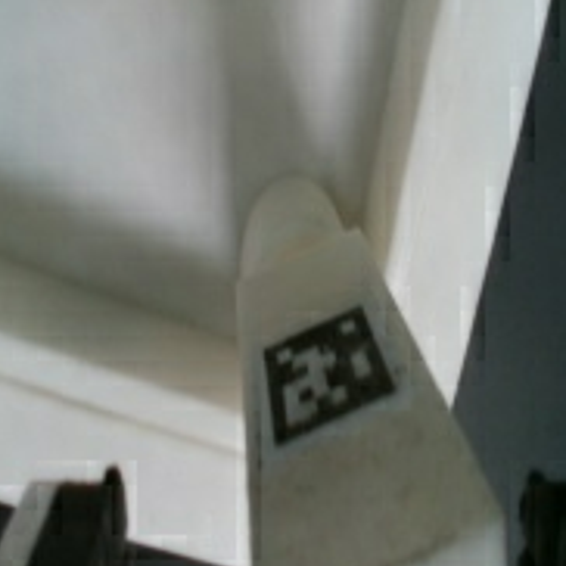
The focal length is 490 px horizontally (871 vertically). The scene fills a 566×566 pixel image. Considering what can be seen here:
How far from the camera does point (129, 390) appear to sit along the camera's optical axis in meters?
0.131

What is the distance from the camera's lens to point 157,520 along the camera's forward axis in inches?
5.50

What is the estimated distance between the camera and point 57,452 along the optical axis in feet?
0.433

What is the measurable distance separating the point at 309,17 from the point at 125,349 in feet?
0.241

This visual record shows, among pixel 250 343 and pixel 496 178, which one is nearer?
pixel 250 343

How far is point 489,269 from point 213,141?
9.4 cm

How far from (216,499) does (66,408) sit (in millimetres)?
42

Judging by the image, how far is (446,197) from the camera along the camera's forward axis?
0.414ft

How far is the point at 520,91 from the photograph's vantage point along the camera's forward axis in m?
0.121

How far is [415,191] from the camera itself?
0.126 meters

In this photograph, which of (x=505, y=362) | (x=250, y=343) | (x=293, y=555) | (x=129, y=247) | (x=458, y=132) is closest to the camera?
(x=293, y=555)

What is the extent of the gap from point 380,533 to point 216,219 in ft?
0.313

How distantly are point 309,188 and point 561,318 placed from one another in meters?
0.096

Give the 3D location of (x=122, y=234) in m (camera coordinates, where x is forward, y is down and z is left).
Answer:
(0.147, -0.008, 0.048)

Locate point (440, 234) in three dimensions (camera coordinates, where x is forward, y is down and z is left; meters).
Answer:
(0.128, -0.007, -0.041)

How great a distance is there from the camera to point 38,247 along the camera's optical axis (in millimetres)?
145

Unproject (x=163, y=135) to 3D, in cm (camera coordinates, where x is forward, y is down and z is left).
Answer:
(14.2, -2.4, 3.5)

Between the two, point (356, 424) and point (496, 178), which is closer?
point (356, 424)

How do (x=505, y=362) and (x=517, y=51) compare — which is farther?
(x=505, y=362)

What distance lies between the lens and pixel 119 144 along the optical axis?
0.463 feet

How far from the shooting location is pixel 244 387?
91mm

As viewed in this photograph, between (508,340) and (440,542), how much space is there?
0.410 feet

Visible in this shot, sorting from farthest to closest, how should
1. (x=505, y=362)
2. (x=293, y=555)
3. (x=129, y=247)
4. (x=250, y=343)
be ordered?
1. (x=505, y=362)
2. (x=129, y=247)
3. (x=250, y=343)
4. (x=293, y=555)
